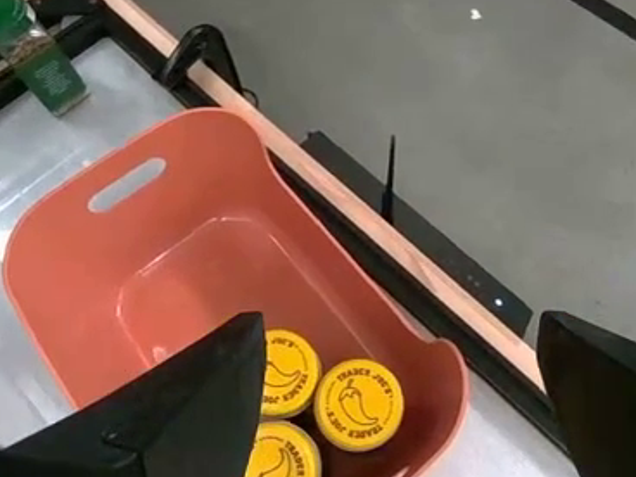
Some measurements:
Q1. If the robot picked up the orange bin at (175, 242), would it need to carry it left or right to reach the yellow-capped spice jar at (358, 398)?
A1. Right

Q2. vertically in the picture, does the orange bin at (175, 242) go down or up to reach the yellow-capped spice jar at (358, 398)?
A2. Down

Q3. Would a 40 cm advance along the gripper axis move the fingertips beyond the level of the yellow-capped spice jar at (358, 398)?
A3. Yes

